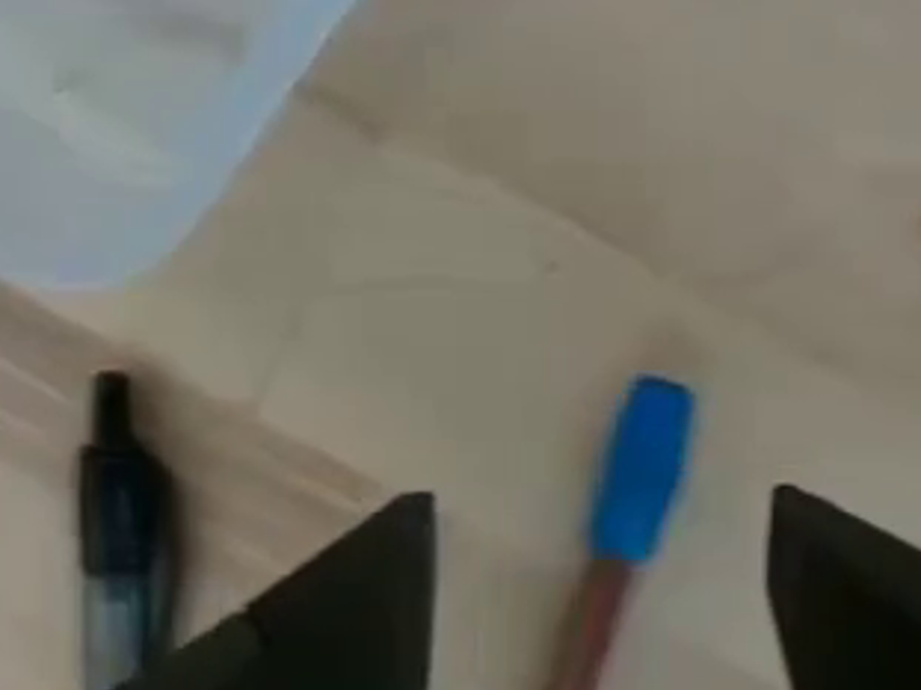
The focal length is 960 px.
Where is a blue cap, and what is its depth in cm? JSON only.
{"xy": [644, 469], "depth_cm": 13.5}
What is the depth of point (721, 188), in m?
0.132
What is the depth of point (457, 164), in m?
0.130
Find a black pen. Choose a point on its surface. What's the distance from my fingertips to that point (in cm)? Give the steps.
Where the fingertips would meet: at (600, 525), depth ~ 10.9 cm
Black pen: at (122, 552), depth ~ 13.9 cm
Ahead = object depth - fingertip depth = 13.9 - 10.9 = 3.0 cm
Right of the fingertips ~ -6.6 cm
Down from the fingertips ~ 0.9 cm
Total distance = sqrt(ahead**2 + right**2 + down**2) = sqrt(3.0**2 + (-6.6)**2 + 0.9**2) = 7.3 cm
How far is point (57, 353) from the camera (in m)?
0.136
